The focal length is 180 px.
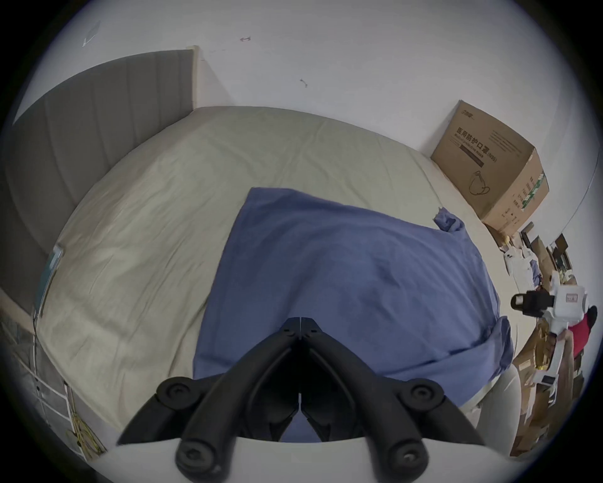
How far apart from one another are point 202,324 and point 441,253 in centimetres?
43.1

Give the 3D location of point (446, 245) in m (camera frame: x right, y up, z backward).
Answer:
(0.333, -0.006, -0.324)

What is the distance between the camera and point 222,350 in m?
0.151

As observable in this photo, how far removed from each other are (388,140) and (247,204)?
91.0 centimetres

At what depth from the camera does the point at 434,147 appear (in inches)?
34.05

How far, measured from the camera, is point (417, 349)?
175 millimetres

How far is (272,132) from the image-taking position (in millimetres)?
505

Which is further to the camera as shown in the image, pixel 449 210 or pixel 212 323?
pixel 449 210

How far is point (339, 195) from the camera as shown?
354 mm

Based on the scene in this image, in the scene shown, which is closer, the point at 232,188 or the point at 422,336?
the point at 422,336

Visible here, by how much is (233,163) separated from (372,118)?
0.860 meters

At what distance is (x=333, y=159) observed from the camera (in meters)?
0.453

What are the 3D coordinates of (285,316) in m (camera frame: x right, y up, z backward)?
(-0.018, -0.080, -0.183)

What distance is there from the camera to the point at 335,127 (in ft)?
2.257

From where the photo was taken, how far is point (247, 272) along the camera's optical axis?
21.4 centimetres

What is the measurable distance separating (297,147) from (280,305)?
430 millimetres

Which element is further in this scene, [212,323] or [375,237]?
[375,237]

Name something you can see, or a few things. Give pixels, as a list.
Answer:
- grey padded headboard (81,147)
